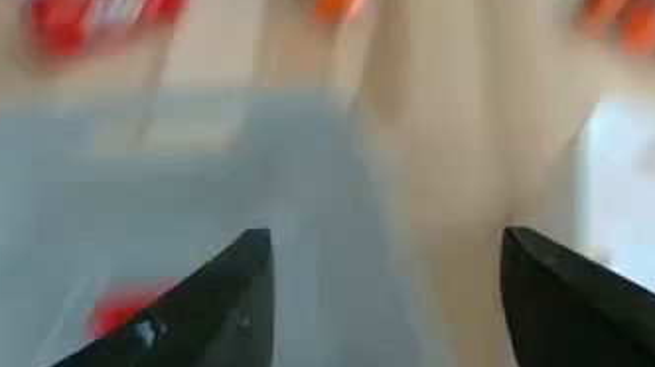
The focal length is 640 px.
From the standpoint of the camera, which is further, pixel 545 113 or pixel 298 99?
pixel 545 113

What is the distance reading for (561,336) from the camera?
3.43 inches

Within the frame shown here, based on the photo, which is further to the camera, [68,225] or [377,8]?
[377,8]

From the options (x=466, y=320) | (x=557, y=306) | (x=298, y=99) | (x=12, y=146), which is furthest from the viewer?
(x=466, y=320)

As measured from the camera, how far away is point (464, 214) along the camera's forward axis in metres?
0.328

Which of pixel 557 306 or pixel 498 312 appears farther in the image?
pixel 498 312

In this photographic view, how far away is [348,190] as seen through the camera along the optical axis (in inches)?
9.69

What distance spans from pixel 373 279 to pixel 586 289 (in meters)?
0.152

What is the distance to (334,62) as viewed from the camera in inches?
14.08

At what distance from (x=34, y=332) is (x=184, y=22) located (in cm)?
17.6

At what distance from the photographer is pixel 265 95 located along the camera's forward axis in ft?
0.774

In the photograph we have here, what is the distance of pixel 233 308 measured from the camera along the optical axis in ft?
0.248

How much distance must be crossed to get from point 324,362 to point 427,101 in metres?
0.160

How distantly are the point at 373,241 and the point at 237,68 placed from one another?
15.0 cm

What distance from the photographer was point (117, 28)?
32.0 centimetres

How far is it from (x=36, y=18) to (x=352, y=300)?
193mm

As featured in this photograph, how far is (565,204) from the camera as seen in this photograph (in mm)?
257

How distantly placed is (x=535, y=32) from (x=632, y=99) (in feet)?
0.244

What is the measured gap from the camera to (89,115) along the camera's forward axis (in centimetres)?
21.9

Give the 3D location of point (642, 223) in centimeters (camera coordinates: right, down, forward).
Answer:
(16.4, 2.1, 33.1)

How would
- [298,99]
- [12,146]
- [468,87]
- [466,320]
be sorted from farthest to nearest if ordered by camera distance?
[468,87], [466,320], [298,99], [12,146]

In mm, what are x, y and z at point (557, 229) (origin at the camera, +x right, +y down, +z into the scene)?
(93, 19, 259)

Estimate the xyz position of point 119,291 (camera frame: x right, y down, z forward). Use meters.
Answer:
(-0.084, 0.043, 0.264)
